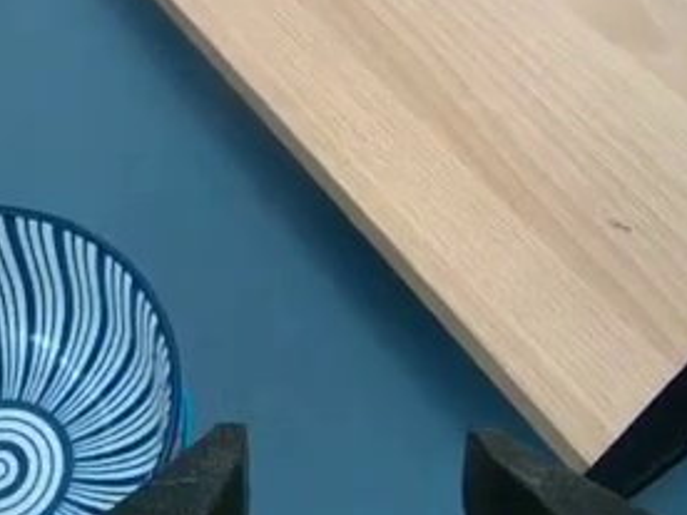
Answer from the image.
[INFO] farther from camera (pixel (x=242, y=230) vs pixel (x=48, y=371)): pixel (x=242, y=230)
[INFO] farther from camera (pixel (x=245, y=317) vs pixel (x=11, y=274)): pixel (x=245, y=317)
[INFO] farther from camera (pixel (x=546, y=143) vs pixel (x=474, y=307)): pixel (x=546, y=143)
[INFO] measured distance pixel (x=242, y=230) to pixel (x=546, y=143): 12.2cm
